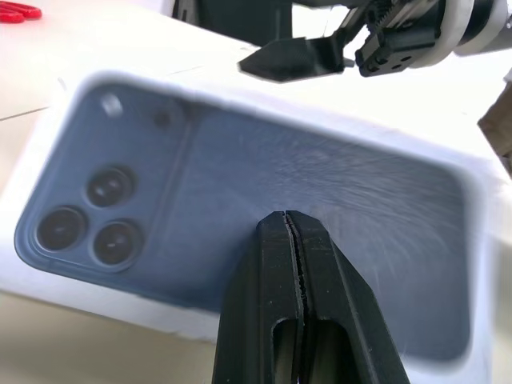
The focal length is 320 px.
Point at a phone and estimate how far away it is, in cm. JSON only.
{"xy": [161, 179], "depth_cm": 10.9}
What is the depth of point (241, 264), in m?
0.072
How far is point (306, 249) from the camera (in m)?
0.072
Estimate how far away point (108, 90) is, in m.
0.113
